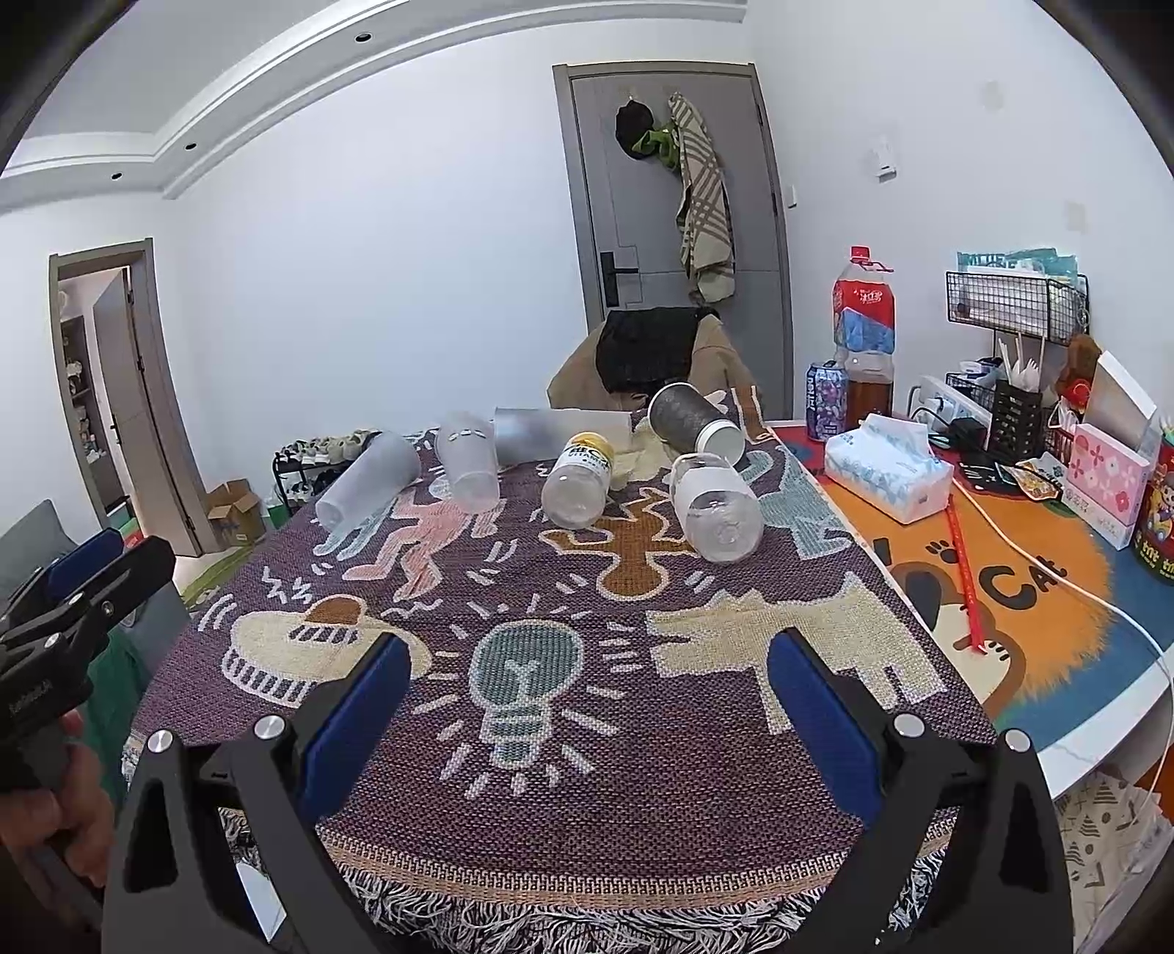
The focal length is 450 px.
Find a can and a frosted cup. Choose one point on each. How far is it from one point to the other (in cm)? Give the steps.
Can: at (825, 379), depth ≈ 55.9 cm
Frosted cup: at (467, 452), depth ≈ 54.6 cm
Gap in the image plane ≈ 50.0 cm
Depth gap = 55.9 − 54.6 = 1.3 cm
Straight-line distance = √(gap in the image plane² + depth gap²) = √(50.0² + 1.3²) = 50.0 cm
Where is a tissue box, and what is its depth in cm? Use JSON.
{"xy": [886, 461], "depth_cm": 40.1}
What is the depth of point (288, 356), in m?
1.886
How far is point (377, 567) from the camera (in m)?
0.434
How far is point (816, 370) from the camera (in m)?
0.572
